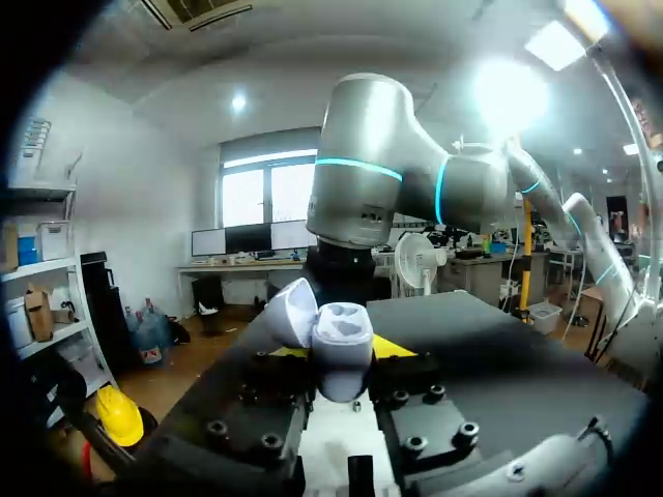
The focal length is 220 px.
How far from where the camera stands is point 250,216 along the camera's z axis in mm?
2953

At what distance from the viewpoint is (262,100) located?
2052 millimetres

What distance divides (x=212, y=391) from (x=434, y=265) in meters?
1.13

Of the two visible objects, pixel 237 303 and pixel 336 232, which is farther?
pixel 237 303

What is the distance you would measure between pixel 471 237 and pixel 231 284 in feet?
10.85

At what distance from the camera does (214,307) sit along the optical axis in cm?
205.6

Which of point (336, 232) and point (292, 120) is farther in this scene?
point (292, 120)

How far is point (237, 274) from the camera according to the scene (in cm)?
279.4

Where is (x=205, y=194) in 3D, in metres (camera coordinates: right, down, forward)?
(-2.058, -0.898, 2.760)

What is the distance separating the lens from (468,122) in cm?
232.0

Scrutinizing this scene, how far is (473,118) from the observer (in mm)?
2208

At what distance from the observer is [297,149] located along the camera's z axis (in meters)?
2.78

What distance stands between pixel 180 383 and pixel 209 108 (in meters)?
2.93

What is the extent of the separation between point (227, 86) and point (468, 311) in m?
2.87

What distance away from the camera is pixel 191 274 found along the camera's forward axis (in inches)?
97.66

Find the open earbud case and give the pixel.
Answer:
[332, 342]

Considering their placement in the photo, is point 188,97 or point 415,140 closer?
point 415,140

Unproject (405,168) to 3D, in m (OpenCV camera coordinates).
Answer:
(0.069, -0.091, 0.214)
